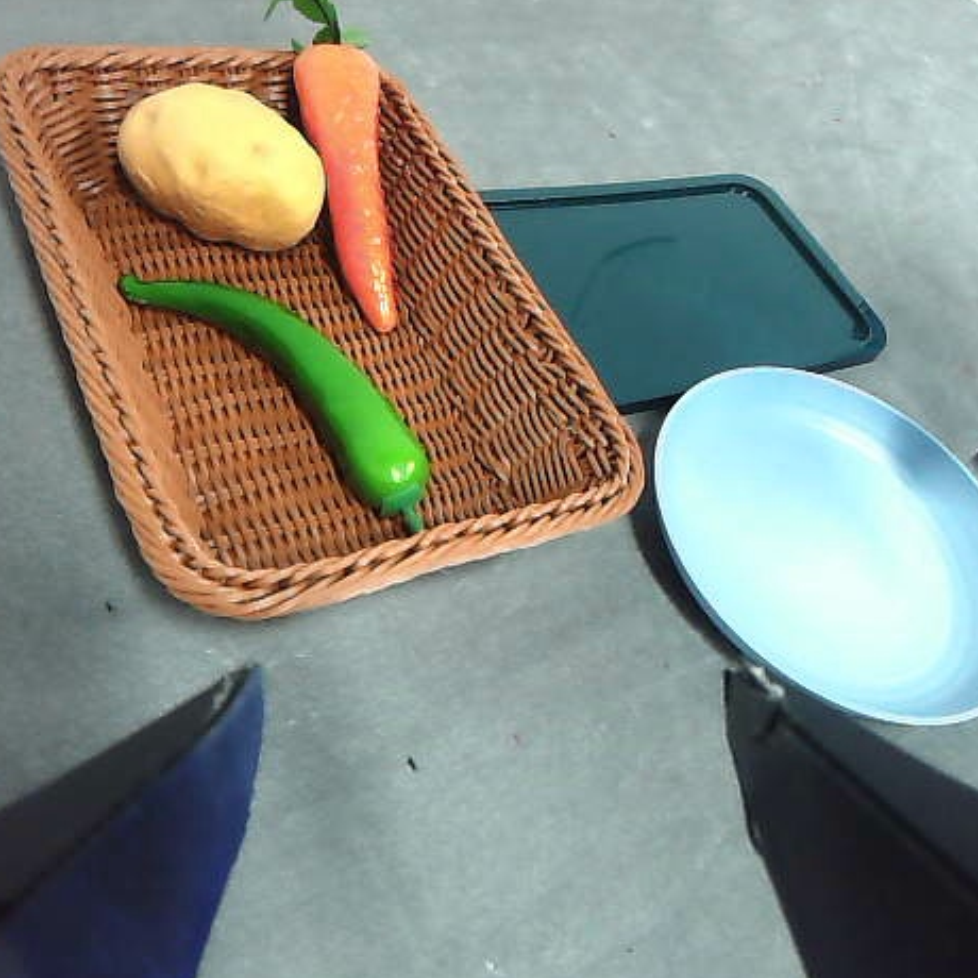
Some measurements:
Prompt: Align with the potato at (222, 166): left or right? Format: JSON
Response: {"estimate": "left"}

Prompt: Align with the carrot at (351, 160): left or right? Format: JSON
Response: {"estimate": "left"}

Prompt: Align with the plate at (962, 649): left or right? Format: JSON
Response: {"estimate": "right"}

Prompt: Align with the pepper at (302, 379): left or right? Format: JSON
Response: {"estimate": "left"}

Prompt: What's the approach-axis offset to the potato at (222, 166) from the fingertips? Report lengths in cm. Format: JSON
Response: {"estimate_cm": 32.2}

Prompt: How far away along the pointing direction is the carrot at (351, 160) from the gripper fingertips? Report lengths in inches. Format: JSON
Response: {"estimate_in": 14.2}

